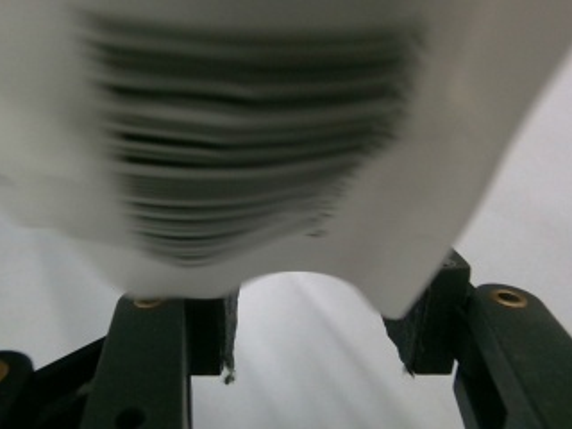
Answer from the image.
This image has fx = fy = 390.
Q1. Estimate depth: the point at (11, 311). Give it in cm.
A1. 16.4 centimeters

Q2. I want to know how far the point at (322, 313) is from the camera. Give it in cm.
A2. 14.8 centimeters

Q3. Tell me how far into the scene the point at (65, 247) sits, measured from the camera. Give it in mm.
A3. 184 millimeters

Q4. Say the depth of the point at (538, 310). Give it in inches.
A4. 2.6 inches

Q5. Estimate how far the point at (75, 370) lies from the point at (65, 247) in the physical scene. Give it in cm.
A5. 14.3 centimeters

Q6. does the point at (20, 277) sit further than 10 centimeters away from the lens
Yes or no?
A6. Yes

